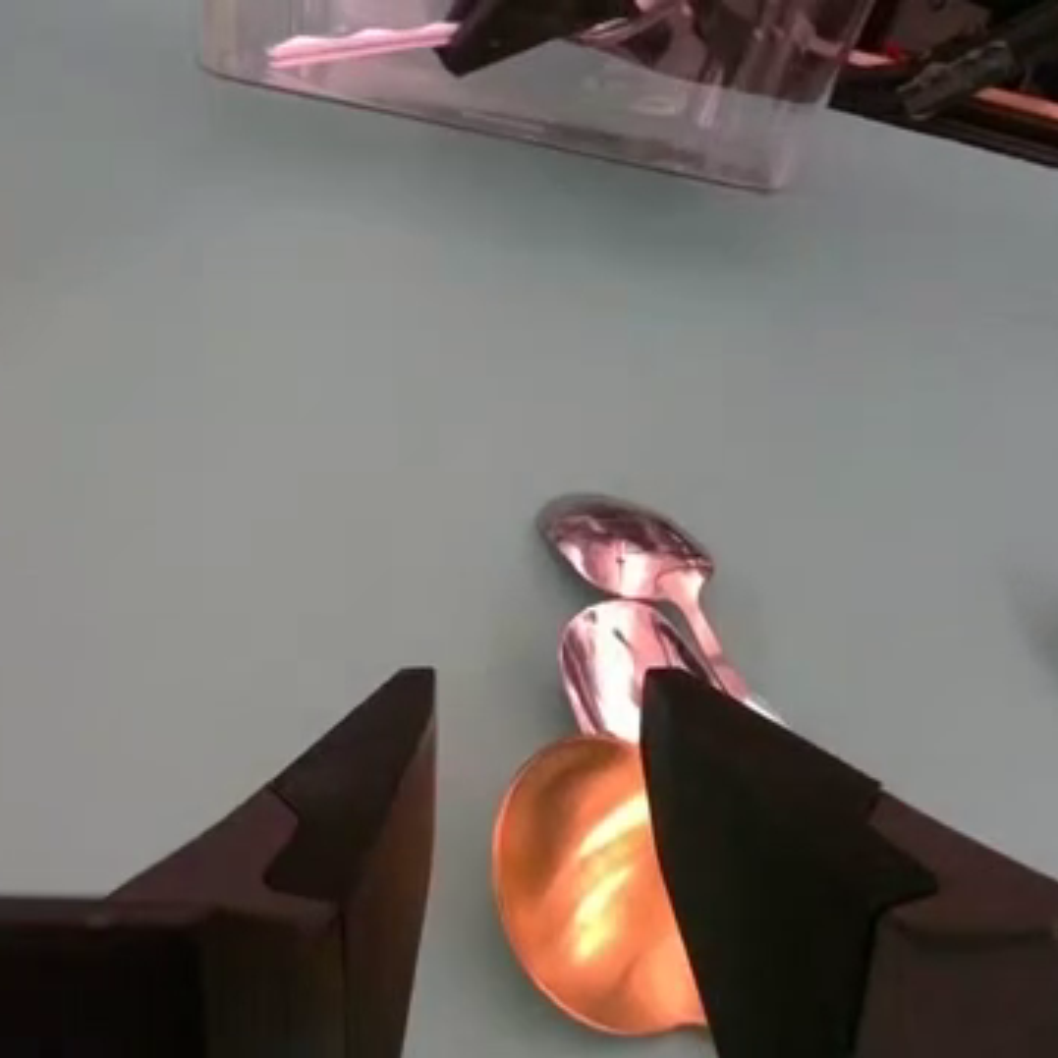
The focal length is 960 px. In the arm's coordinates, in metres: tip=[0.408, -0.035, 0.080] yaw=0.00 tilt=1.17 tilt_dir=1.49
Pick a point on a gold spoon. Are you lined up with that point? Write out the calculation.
Gold spoon: at (587, 912)
Where the gripper would land, going straight down: (419, 997)
Error right in the image ≈ 0.024 m
Error up in the image ≈ 0.007 m
Image right, in the arm's axes = (cos(yaw), sin(yaw)) = (cos(0.00), sin(0.00)) = (1.000, 0.000)
Image up, in the arm's axes = (-sin(yaw), cos(yaw)) = (0.000, 1.000)
Move = error right · image right + error up · image up = 0.024 · (1.000, 0.000) + 0.007 · (0.000, 1.000) = (0.024, 0.007) m
Goal = tip + move = (0.408, -0.035) + (0.024, 0.007) = (0.432, -0.028) m
Distance to move = √(0.024² + 0.007²) = 0.025 m
Lined up (within 0.02 m)? 0.025 ≥ 0.02, so no
